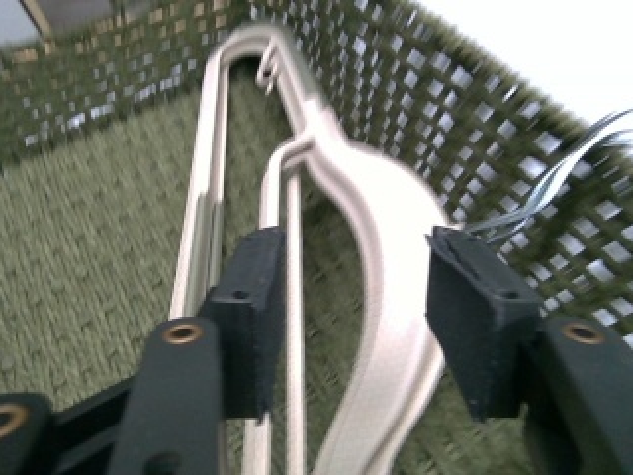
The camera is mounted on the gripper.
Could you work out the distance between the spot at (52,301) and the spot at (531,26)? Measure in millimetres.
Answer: 398 millimetres
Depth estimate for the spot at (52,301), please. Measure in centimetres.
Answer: 22.5 centimetres
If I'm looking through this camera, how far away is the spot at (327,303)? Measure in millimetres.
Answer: 223 millimetres
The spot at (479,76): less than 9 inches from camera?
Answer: yes
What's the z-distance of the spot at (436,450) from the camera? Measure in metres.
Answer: 0.187 metres
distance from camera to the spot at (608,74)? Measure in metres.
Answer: 0.319 metres
